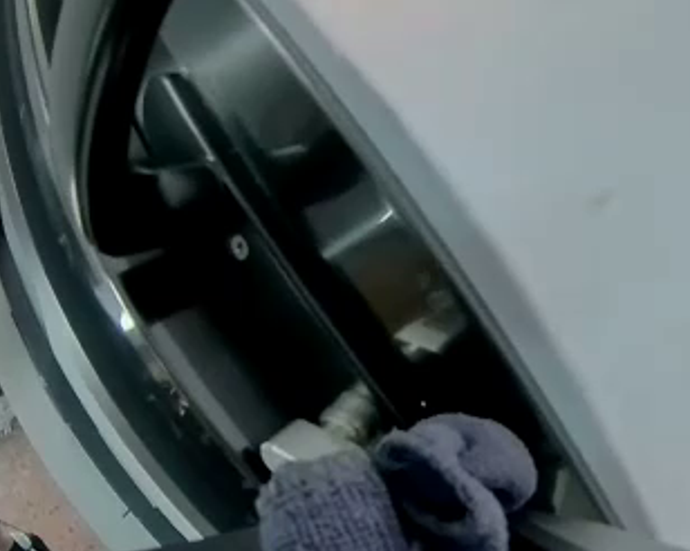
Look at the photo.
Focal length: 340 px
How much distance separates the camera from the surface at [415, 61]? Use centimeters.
Roughly 8.8 cm.
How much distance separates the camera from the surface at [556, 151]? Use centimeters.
Roughly 7.3 cm.
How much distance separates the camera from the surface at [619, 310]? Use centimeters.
Roughly 7.1 cm.
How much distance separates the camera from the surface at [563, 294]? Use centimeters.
Roughly 7.9 cm.
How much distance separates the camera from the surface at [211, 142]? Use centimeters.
Roughly 10.9 cm.
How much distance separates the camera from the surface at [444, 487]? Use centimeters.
Roughly 6.5 cm.
